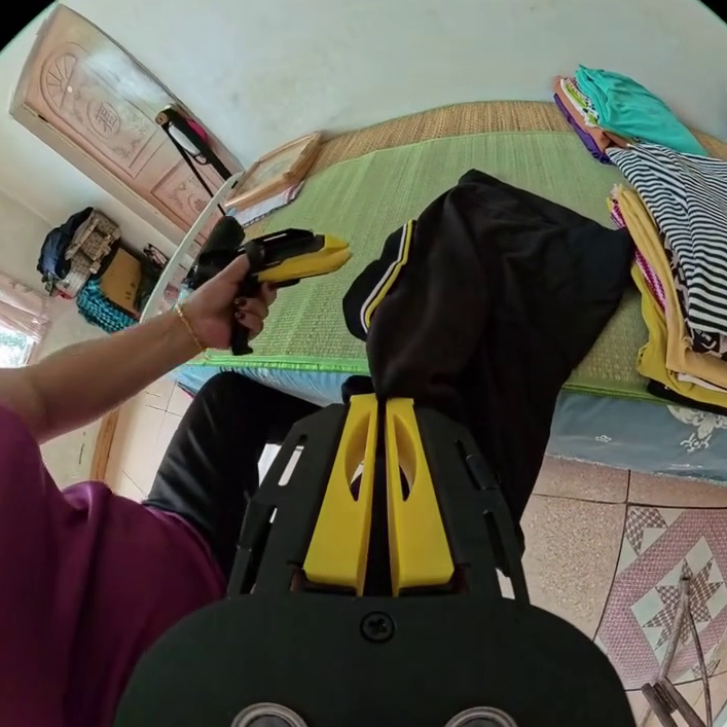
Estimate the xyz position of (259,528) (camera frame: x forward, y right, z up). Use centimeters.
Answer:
(6.4, -2.8, -4.2)

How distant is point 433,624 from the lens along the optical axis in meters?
0.038

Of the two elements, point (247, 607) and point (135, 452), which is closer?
point (247, 607)

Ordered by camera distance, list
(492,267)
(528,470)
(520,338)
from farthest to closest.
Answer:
1. (492,267)
2. (520,338)
3. (528,470)

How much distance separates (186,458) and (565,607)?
924 mm

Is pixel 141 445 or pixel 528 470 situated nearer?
pixel 528 470

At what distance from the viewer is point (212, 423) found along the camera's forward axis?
0.448 m

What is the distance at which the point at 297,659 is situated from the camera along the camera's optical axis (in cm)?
3.2

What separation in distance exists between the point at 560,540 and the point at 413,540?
786mm

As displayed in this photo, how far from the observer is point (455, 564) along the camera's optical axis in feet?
0.180

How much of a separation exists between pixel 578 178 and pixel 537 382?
0.455 metres

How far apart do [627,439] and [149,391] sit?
2.642 meters

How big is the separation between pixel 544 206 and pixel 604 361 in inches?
11.44

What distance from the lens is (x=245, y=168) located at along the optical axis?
1.085 meters

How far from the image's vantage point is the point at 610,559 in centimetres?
44.3

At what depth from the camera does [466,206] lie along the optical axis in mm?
429

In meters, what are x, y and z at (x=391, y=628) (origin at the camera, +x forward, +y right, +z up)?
(0.038, 0.005, -0.048)

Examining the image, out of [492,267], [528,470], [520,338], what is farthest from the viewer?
[492,267]

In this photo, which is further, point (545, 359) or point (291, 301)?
point (291, 301)

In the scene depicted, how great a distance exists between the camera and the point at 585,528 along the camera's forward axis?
0.515 metres

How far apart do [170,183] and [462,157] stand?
5.169 ft

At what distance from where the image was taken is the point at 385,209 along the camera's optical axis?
567mm

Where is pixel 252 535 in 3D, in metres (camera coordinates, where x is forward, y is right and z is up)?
(0.062, -0.029, -0.043)
